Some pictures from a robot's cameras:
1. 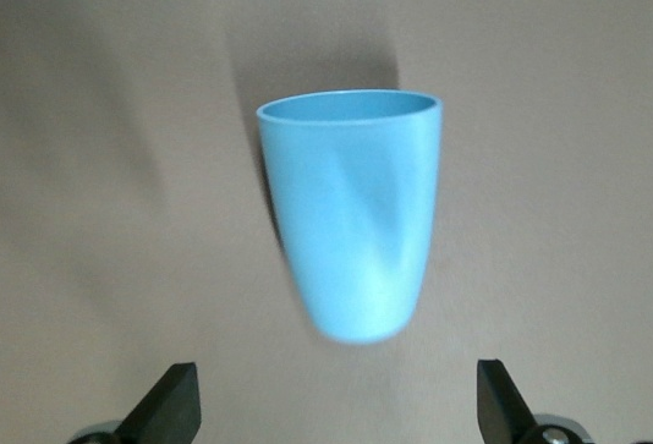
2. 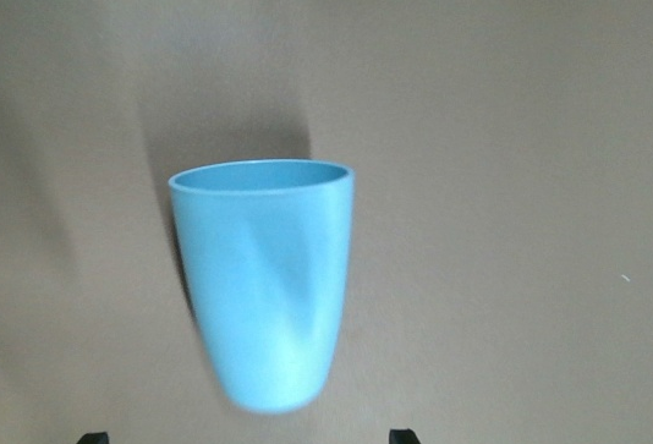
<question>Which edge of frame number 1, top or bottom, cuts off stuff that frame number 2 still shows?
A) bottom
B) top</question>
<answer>B) top</answer>
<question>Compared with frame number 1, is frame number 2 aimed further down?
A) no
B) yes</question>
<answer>A) no</answer>
